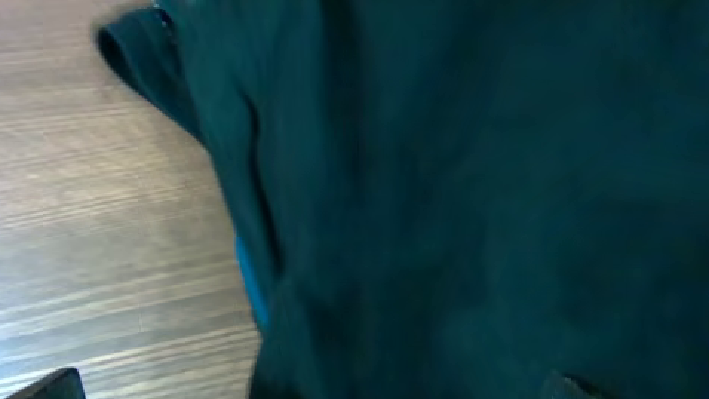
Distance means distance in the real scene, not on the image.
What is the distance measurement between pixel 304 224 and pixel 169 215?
0.068 metres

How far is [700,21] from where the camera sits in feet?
0.705

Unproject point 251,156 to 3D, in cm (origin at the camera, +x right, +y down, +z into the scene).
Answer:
(-3.9, -1.6, 18.1)

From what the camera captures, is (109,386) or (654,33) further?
(654,33)

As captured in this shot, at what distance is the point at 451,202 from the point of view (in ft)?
0.611

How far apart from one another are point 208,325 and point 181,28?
132 millimetres

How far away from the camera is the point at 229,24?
194mm

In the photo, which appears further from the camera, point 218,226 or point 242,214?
point 218,226

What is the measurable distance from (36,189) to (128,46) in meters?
0.074

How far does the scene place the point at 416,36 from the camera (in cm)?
19.8

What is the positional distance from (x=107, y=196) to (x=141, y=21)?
0.270 ft

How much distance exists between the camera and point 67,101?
8.46 inches

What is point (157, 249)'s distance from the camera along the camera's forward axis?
0.194 meters

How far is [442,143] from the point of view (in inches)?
7.55

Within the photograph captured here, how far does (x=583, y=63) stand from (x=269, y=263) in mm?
154

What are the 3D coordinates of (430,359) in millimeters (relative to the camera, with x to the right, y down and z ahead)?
(26, 56, 168)

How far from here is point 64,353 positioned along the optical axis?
17.3cm

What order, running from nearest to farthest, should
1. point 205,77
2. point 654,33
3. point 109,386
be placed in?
point 109,386
point 205,77
point 654,33

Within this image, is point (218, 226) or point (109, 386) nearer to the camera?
point (109, 386)

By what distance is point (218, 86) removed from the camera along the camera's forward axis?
0.188 metres

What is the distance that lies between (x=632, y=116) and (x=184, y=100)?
190 mm

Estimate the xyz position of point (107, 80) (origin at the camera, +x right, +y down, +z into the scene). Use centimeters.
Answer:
(-11.8, -5.6, 22.3)

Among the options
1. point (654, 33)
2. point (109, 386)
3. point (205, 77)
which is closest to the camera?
point (109, 386)
